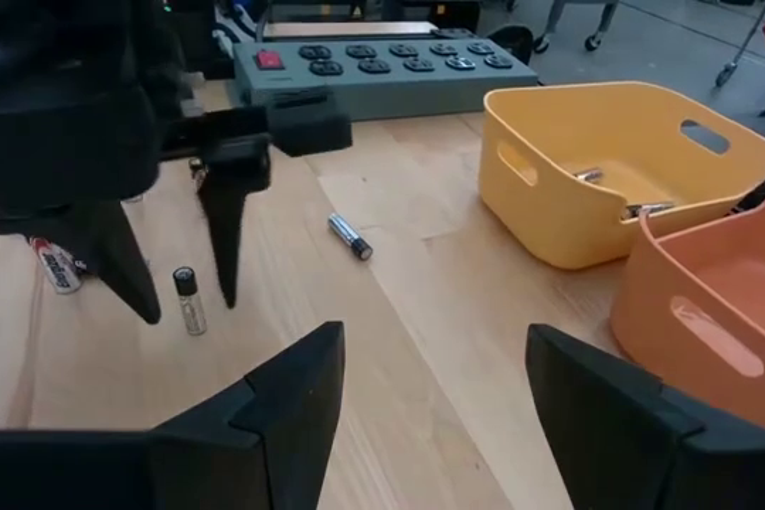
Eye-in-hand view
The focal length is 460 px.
Input: Which border of the image, right or left, is nearer to the orange bin at <727, 318>?
Options: right | left
Output: right
Input: If the battery at <70, 284> is the target, which direction of camera turn would correct the aim, right or left?
Options: right | left
Output: left
